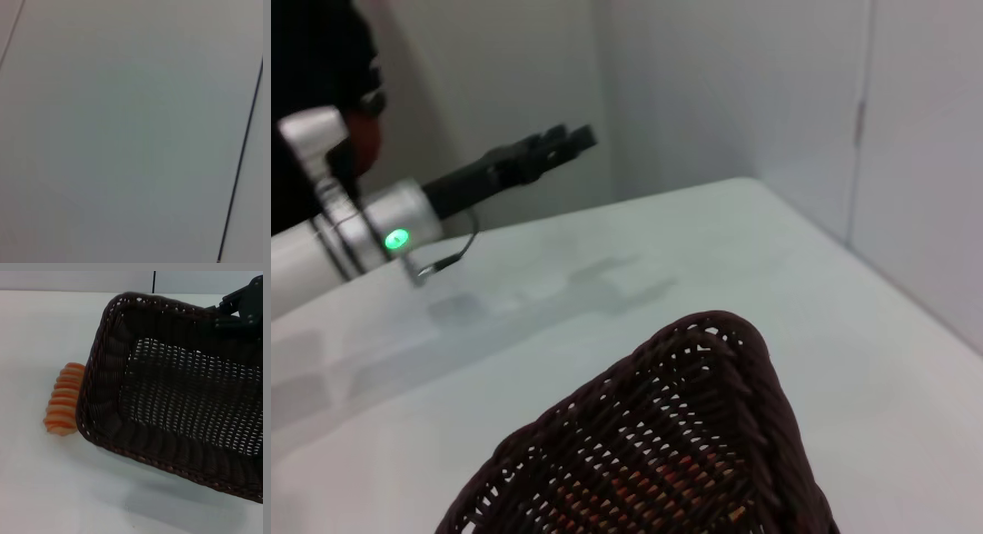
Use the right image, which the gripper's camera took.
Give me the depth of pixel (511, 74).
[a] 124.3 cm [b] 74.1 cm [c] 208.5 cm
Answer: a
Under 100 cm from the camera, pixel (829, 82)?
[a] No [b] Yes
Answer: b
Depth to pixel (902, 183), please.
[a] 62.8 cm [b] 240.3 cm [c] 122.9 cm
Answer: a
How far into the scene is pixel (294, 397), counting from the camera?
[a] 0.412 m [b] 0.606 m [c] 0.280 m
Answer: b
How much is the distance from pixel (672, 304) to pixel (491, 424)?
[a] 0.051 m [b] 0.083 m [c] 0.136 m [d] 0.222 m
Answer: d
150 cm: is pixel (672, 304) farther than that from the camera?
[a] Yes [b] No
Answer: b
